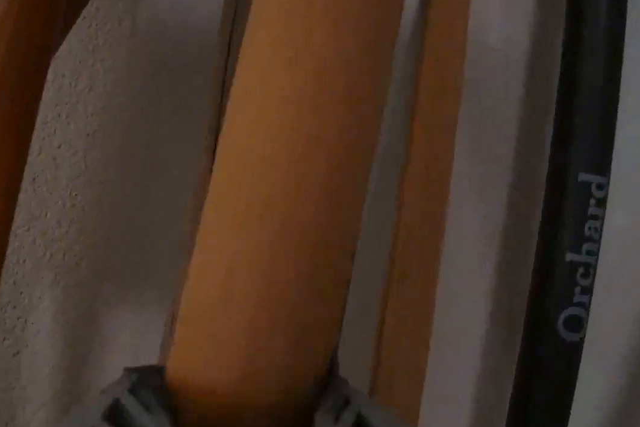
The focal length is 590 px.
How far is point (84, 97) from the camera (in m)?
0.30
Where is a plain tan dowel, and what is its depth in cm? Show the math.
Location: (310, 93)
Opposite edges: (220, 133), (372, 165)
Size in the image = √((372 − 220)² + (165 − 133)²) = 155 px
True size ≈ 2.8 cm
Distance = focal length × true size ÷ size in the image = 590 × 2.8 ÷ 155 = 10.7 cm
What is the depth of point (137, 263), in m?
0.31
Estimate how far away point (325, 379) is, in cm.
10.6
